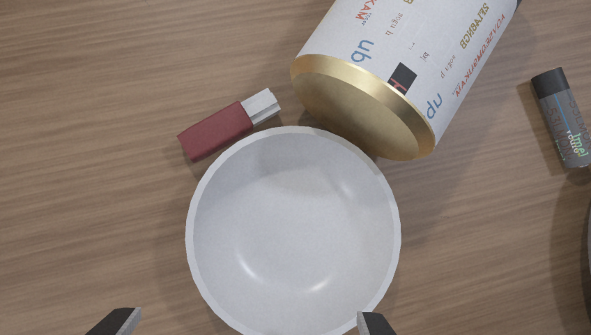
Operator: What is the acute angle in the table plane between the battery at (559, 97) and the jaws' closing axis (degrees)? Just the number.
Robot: 69
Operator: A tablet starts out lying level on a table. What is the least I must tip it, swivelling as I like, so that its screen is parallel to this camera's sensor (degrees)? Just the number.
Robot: 10
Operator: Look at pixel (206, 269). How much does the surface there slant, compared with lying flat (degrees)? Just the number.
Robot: 64
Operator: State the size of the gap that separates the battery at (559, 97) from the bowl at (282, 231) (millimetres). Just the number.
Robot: 101
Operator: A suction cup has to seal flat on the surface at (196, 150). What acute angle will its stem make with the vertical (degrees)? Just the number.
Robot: 5
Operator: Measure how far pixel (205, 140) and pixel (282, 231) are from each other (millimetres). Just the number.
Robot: 53
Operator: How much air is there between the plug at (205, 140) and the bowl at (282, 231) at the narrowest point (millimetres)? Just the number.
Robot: 9
